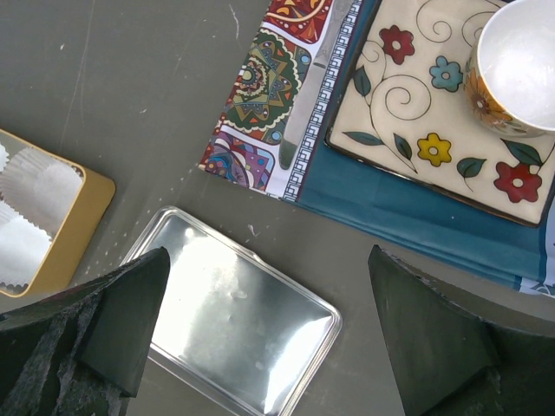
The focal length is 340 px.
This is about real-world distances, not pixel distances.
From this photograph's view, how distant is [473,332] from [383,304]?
2.31 inches

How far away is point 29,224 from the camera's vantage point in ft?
1.010

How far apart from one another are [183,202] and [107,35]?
196 millimetres

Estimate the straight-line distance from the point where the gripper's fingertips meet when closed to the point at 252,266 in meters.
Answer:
0.165

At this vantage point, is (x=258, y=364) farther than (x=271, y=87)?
No

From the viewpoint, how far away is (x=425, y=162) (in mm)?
314

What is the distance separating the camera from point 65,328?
0.075 m

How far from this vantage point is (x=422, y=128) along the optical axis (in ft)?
1.053

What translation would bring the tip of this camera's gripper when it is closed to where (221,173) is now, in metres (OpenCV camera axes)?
(-0.047, -0.054, 0.163)

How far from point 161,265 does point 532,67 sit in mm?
370

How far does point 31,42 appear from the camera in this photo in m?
0.345

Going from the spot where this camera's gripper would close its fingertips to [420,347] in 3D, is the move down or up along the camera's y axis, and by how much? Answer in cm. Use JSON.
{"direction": "down", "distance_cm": 2.0}

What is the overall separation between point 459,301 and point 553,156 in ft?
1.038

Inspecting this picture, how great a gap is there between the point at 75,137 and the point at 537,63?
445mm

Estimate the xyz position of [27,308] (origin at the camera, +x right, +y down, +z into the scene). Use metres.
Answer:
(-0.062, 0.024, 0.083)

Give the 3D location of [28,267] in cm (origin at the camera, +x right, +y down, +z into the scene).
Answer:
(-22.4, 5.1, 30.2)

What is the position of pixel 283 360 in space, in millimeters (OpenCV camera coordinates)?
(5, 132, 297)

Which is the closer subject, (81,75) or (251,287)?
(251,287)

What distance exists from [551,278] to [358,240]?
6.83 inches

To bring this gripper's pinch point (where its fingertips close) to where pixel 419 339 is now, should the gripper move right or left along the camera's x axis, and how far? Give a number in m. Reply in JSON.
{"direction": "right", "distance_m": 0.046}

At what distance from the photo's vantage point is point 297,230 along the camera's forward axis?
0.316 metres

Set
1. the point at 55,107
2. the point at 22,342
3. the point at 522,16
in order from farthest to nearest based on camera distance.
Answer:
1. the point at 55,107
2. the point at 522,16
3. the point at 22,342

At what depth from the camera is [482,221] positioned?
0.315 m

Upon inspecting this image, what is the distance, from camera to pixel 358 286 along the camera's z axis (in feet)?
1.013

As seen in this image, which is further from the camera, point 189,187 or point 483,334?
point 189,187

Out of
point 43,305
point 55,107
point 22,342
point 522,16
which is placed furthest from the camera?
point 55,107

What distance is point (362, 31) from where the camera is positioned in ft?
1.120
